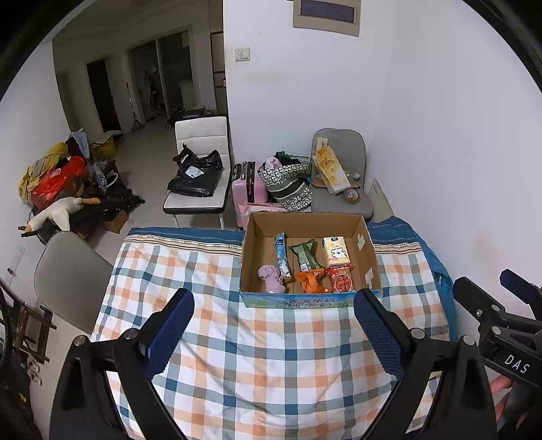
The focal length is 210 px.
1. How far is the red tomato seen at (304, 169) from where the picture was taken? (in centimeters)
No red tomato in view.
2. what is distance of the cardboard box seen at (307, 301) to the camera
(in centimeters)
46.2 centimetres.
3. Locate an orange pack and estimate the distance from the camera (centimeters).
(312, 282), 53.5 centimetres
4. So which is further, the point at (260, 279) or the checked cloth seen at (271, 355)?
The point at (260, 279).
